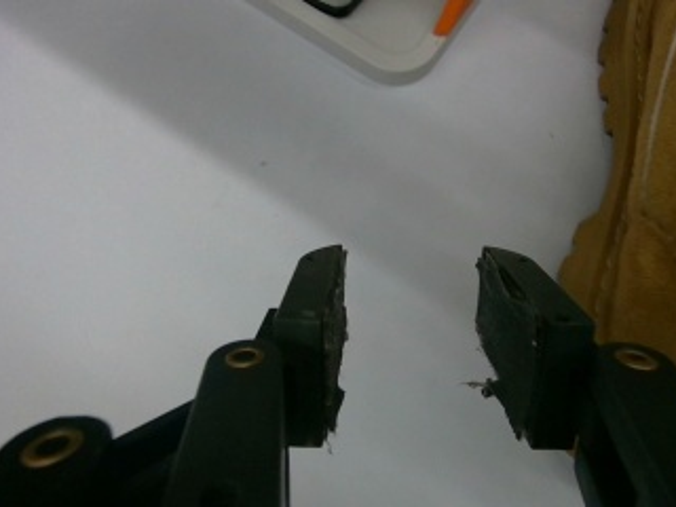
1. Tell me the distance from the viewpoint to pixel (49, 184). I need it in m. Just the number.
0.220
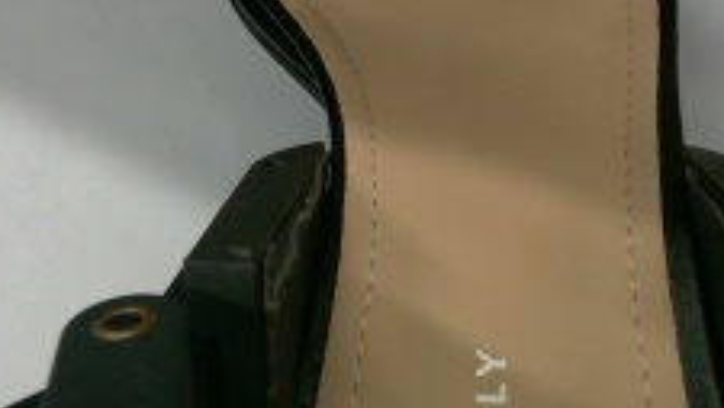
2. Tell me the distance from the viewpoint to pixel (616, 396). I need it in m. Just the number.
0.074
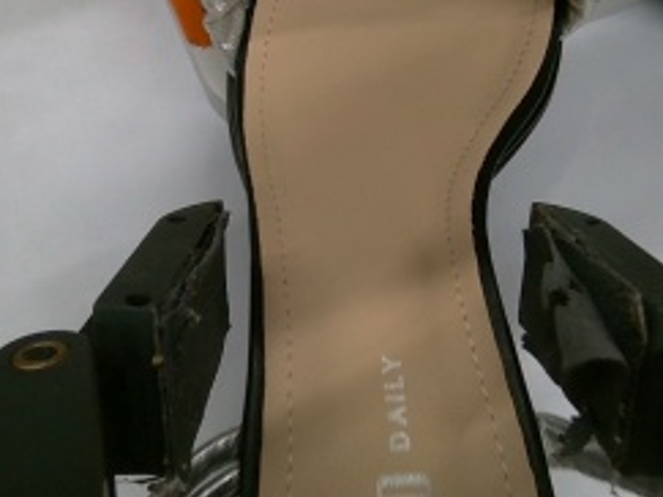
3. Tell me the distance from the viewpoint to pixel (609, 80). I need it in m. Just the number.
0.178
